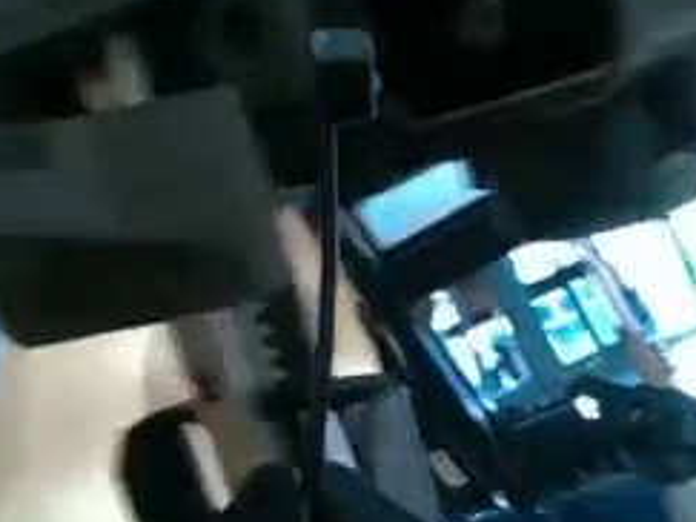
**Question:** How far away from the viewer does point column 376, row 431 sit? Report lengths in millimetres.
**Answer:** Around 147 mm.

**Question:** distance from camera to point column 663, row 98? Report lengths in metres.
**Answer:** It's 0.137 m away.

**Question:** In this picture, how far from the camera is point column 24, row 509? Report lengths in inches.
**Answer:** Looks like 7.6 in.

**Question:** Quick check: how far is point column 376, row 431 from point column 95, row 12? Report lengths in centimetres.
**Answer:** About 7.5 cm apart.

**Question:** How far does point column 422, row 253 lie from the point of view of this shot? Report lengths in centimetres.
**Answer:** Somewhere near 66.4 cm.

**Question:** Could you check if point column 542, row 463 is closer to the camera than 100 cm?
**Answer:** yes

